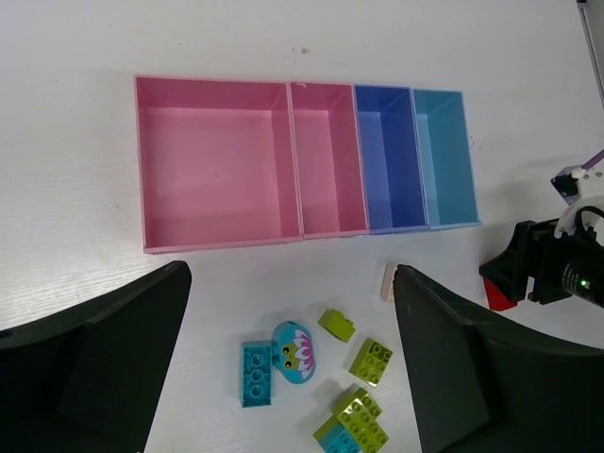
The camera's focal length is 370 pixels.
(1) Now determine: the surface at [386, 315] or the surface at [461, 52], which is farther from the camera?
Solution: The surface at [461, 52].
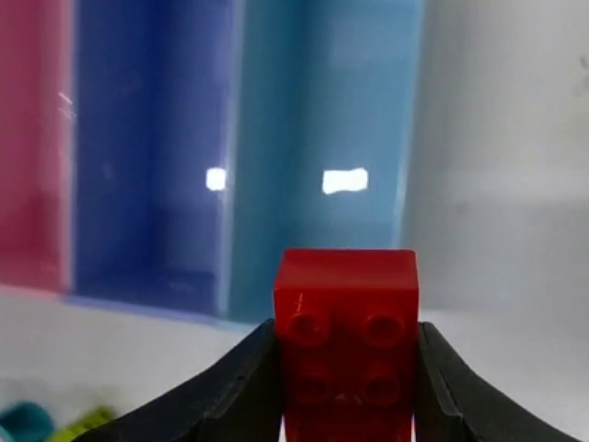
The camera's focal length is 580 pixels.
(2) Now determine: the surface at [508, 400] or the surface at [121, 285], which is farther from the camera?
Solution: The surface at [121, 285].
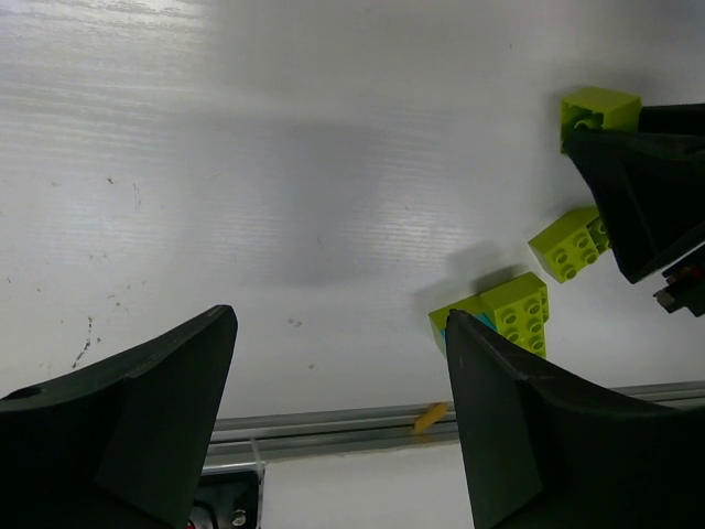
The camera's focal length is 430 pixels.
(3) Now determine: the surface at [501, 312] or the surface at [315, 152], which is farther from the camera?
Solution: The surface at [501, 312].
